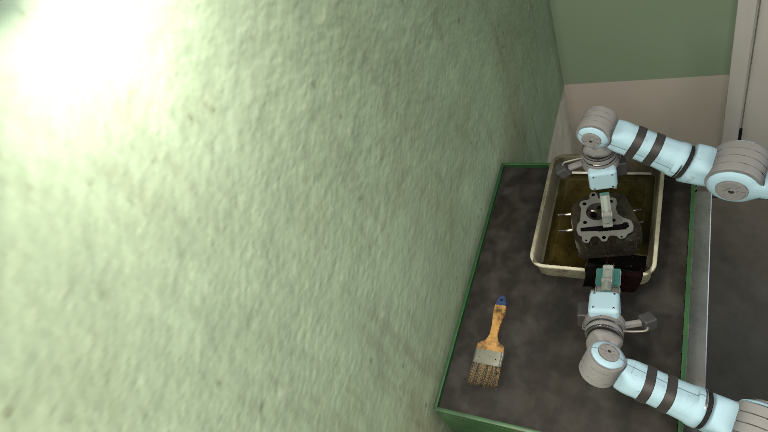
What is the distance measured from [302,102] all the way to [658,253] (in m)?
0.868

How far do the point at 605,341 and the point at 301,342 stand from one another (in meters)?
0.522

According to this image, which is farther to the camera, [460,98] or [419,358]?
[460,98]

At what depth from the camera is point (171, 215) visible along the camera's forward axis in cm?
55.0

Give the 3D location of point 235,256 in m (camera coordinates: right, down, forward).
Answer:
(-0.170, 0.046, 0.631)

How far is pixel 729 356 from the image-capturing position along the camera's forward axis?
1.893 metres

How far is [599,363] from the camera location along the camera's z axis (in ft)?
2.955

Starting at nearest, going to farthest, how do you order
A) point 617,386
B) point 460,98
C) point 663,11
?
point 617,386 → point 460,98 → point 663,11

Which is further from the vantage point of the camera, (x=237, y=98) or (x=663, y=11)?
(x=663, y=11)

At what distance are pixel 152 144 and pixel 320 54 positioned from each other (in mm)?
305

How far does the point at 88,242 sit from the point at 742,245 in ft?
7.524

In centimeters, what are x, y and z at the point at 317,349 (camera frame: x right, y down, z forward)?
(-9.4, 18.9, 78.4)

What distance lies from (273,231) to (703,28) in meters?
1.729

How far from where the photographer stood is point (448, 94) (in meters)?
1.154

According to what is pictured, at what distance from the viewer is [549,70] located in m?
1.939

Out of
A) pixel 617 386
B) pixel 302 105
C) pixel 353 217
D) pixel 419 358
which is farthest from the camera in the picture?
pixel 419 358

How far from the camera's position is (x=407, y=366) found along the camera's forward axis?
1047mm

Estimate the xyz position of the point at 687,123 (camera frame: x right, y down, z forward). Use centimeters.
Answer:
(116.5, -35.5, 212.4)

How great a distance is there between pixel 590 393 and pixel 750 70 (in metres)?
1.421

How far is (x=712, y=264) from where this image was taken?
6.889ft

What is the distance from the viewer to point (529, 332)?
1191mm

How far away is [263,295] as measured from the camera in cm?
67.7

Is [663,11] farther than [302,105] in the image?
Yes
